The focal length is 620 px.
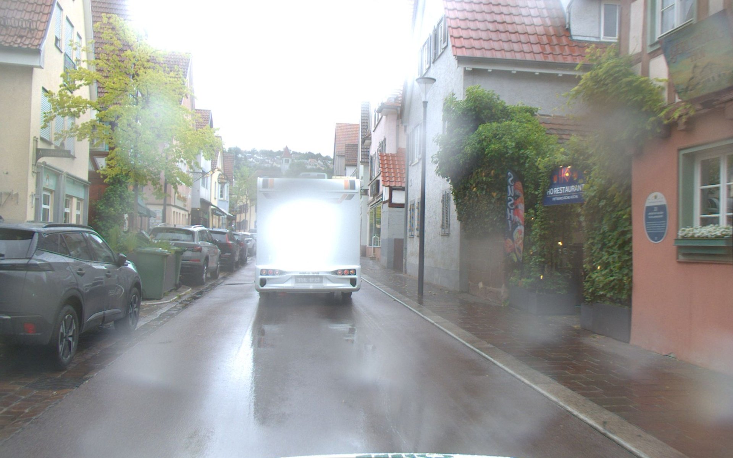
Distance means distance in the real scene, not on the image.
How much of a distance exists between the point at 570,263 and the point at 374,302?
14.7 ft

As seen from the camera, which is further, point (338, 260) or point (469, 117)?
point (469, 117)

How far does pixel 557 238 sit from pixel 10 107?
14.6 meters

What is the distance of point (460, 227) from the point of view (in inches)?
642

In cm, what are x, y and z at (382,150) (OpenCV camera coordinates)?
(55, -379, 3302)

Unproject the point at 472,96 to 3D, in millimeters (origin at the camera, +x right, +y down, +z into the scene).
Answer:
(2264, -2797, 14015)

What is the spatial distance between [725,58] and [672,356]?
3.47 metres

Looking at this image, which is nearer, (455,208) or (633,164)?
(633,164)

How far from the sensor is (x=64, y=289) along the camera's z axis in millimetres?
6591

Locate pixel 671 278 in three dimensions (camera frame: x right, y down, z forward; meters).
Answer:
(3.80, 0.65, 7.82)

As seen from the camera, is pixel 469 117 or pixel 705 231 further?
pixel 469 117

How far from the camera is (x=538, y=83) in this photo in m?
16.5

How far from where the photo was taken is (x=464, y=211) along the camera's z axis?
15.0 metres

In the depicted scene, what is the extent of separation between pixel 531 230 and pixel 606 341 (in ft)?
14.5

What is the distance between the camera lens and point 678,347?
7646mm

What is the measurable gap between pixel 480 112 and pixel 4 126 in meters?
12.7

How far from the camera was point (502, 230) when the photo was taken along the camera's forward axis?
13.1 metres

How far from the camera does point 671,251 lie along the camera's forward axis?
7.84 m

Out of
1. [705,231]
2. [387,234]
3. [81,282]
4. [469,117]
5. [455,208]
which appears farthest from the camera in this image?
[387,234]

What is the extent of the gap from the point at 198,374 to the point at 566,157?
6.88m

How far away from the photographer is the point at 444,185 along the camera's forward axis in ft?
59.0

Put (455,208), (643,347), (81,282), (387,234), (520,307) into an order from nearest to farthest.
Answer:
(81,282)
(643,347)
(520,307)
(455,208)
(387,234)

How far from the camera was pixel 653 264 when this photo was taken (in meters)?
8.20
